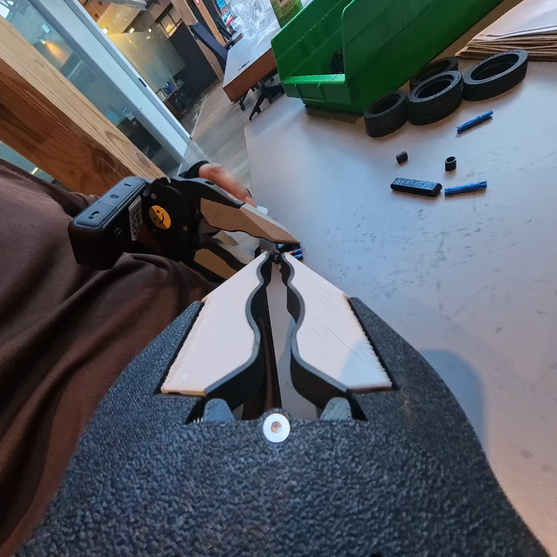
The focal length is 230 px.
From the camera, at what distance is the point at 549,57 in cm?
19.1

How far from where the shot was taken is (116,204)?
0.20 meters

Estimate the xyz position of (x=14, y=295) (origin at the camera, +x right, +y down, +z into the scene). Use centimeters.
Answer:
(-19.8, 1.3, 17.5)

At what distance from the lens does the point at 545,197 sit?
5.54 inches

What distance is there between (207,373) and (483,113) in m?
0.28

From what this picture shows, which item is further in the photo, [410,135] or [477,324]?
[410,135]

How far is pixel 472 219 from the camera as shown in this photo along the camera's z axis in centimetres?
15.7

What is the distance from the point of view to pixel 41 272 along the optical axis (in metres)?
0.20

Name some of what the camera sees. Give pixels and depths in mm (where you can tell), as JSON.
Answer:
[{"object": "green bin", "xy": [376, 45], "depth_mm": 248}, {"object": "assembly", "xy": [296, 251]}, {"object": "loose black beam", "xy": [416, 187], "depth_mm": 186}, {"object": "small black pin", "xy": [276, 259]}]

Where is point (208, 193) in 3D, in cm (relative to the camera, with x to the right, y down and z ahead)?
(-6.5, -7.9, 21.7)

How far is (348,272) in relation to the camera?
187mm

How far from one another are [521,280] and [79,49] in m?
5.13

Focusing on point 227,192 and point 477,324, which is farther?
point 227,192

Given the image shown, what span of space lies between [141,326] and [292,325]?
0.14m

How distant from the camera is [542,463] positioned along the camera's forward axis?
0.301ft

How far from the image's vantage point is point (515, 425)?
10.0 cm

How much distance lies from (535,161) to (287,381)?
22.4cm

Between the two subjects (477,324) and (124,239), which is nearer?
(477,324)
